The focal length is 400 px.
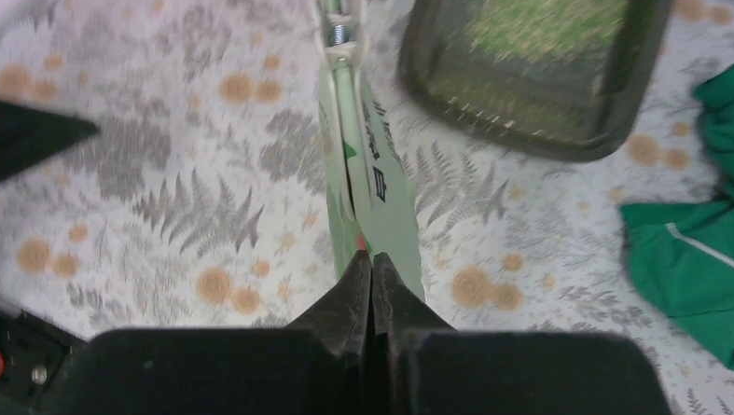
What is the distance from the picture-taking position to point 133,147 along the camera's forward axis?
1.593ft

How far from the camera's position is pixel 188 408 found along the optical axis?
0.098ft

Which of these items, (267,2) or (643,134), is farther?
(267,2)

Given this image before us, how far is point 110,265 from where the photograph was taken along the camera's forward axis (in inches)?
18.29

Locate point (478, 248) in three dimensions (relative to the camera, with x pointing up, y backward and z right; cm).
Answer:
(-4.7, -45.8, 12.8)

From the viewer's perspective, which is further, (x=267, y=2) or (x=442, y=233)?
(x=267, y=2)

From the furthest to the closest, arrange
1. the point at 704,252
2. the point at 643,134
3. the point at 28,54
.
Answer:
the point at 28,54 → the point at 643,134 → the point at 704,252

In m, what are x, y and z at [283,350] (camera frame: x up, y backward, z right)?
(-0.012, -0.033, -0.007)

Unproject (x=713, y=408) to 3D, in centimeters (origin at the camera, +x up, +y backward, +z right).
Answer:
(-21.7, -42.4, 37.5)

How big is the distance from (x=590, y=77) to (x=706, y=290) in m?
0.265

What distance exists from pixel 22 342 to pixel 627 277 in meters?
0.676

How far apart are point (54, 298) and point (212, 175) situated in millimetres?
224

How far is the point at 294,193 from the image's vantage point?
1.550ft

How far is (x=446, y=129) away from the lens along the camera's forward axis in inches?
18.88

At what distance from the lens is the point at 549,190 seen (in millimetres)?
465

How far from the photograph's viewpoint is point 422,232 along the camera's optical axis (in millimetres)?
461

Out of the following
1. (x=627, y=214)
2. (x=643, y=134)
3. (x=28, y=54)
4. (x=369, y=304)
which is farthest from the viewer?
(x=28, y=54)

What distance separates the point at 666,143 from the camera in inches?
18.53

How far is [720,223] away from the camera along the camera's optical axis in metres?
0.403

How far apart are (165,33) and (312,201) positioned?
0.944 feet

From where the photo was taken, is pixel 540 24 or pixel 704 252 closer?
pixel 704 252

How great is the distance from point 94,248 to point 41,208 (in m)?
0.083

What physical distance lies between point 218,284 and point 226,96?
0.225 metres
